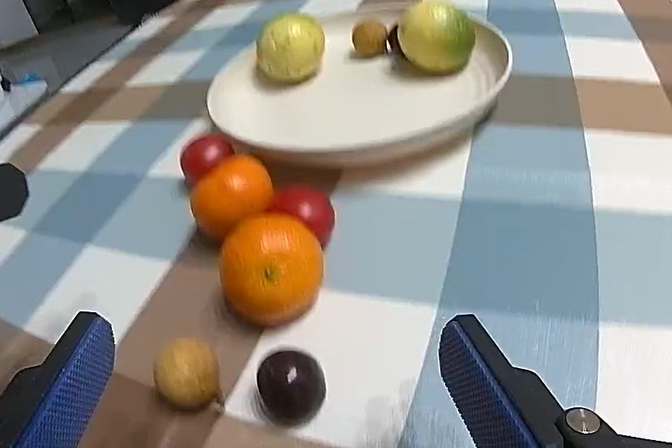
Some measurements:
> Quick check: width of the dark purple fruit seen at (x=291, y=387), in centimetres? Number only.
2
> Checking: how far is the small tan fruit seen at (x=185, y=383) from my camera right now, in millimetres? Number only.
163
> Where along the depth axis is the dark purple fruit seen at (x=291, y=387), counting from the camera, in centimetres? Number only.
15
